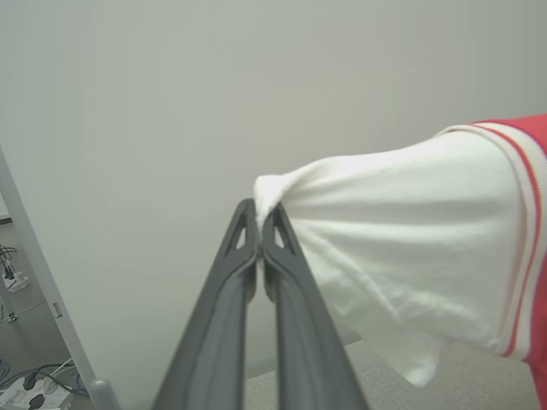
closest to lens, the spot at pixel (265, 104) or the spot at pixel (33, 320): The spot at pixel (265, 104)
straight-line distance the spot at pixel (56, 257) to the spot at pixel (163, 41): 433 mm
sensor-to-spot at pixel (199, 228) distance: 599 mm
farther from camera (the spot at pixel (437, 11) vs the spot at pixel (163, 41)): The spot at pixel (437, 11)
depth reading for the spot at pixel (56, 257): 546 mm
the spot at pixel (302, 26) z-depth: 530 mm
